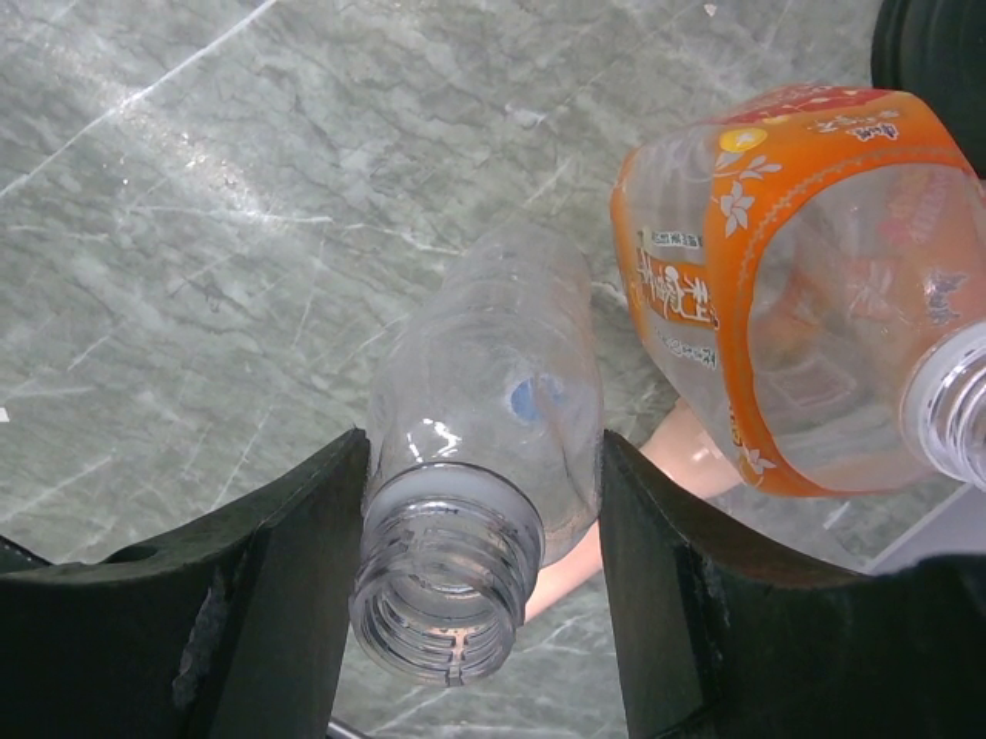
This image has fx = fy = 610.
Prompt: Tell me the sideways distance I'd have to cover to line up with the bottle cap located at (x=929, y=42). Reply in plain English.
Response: The side offset from the fingertips to the bottle cap located at (x=929, y=42) works out to 17.1 centimetres right.

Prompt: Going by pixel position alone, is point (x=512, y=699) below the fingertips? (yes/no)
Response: Yes.

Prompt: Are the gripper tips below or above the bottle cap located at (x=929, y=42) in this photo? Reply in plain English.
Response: The gripper tips appear below the bottle cap located at (x=929, y=42) in the photo.

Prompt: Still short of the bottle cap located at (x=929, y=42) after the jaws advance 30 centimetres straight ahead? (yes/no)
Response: no

